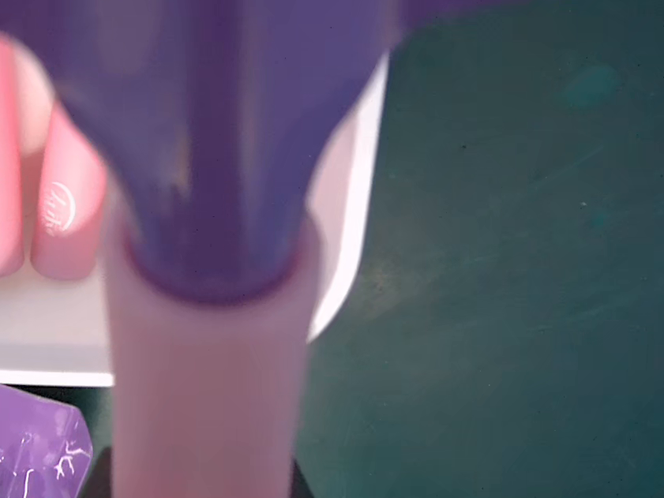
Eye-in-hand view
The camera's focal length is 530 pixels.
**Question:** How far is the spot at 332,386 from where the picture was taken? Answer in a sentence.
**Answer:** The spot at 332,386 has a depth from the camera of 0.270 metres.

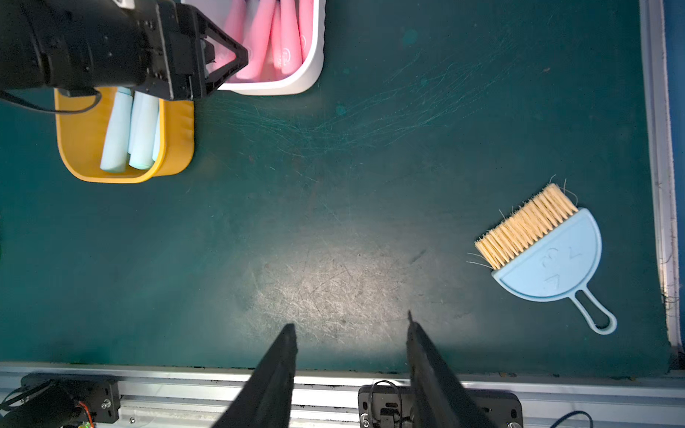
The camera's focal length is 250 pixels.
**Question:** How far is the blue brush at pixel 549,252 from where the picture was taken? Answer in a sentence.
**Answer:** The blue brush at pixel 549,252 has a depth from the camera of 0.286 metres.

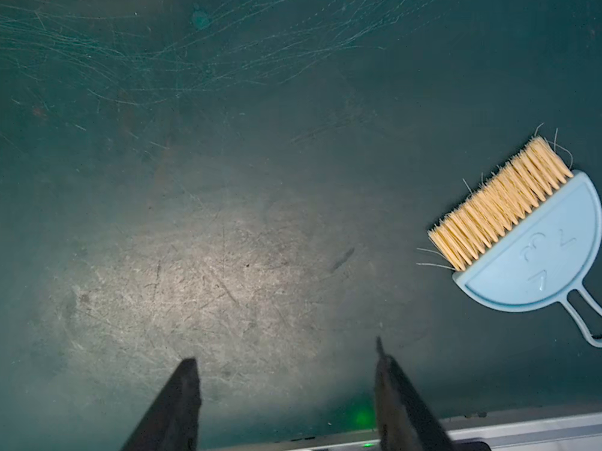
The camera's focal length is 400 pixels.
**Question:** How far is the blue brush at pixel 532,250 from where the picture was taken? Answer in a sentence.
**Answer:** The blue brush at pixel 532,250 has a depth from the camera of 0.330 metres.

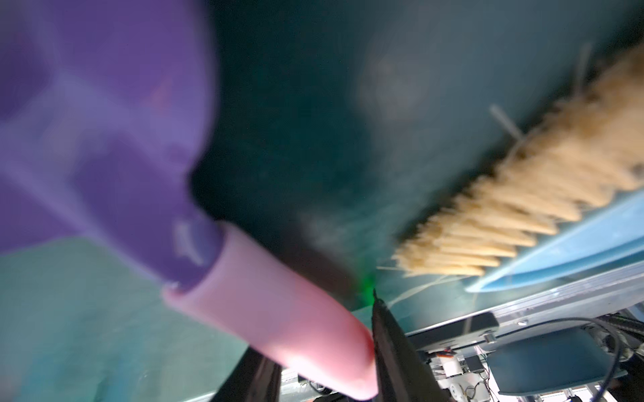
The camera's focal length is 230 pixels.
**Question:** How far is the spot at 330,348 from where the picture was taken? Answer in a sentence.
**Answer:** The spot at 330,348 has a depth from the camera of 0.061 metres.

